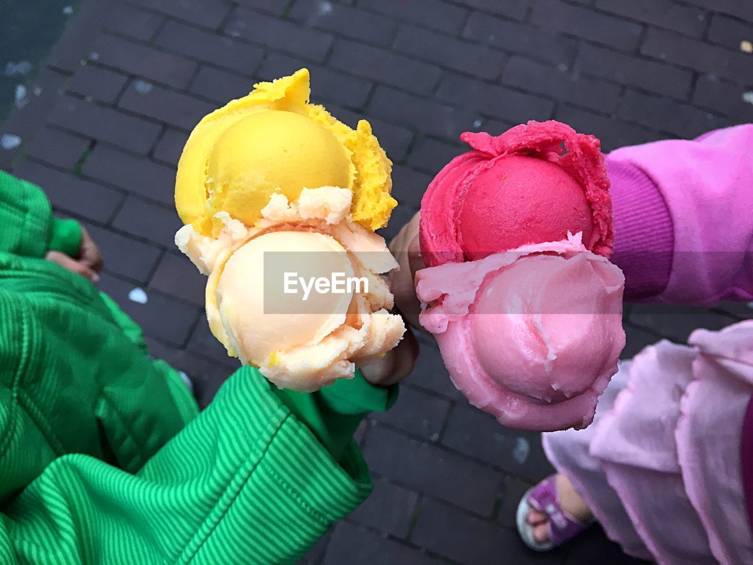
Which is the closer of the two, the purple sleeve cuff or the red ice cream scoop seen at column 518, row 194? the red ice cream scoop
